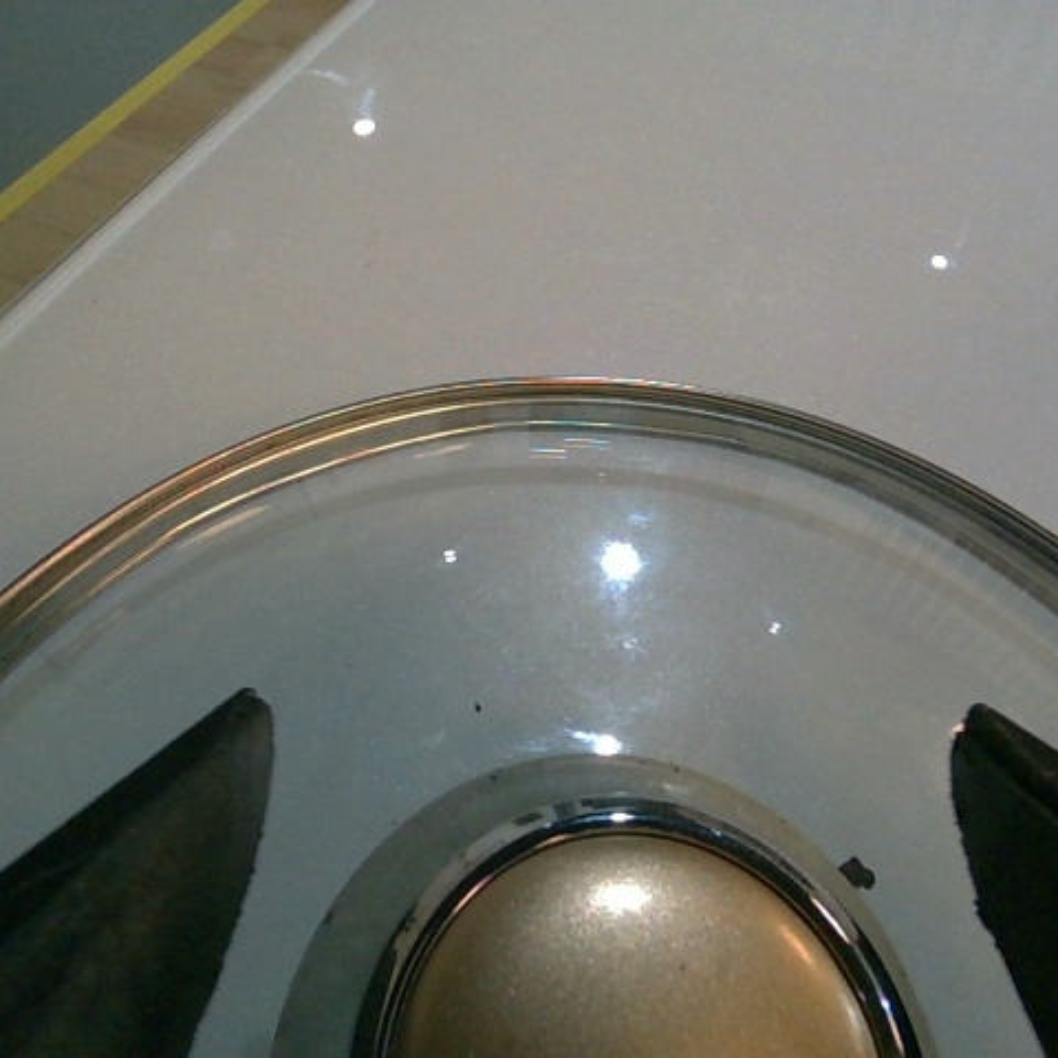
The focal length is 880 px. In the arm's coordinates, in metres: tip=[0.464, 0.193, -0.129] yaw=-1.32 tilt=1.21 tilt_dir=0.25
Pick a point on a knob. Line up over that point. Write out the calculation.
Knob: at (642, 970)
Going straight down, the gripper lands at: (574, 878)
Gap right in the picture ≈ 0.002 m
Gap up in the picture ≈ -0.027 m
Picture right, in the arm's axes = (cos(yaw), sin(yaw)) = (cos(-1.32), sin(-1.32)) = (0.248, -0.969)
Picture up, in the arm's axes = (-sin(yaw), cos(yaw)) = (0.969, 0.248)
Move = gap right × picture right + gap up × picture up = 0.002 × (0.248, -0.969) + (-0.027) × (0.969, 0.248) = (-0.026, -0.009) m
Target = tip + move = (0.464, 0.193) + (-0.026, -0.009) = (0.438, 0.184) m
Distance to move = √((-0.026)² + (-0.009)²) = 0.028 m
Lined up to begin with (within 0.02 m)? 0.028 ≥ 0.02, so no
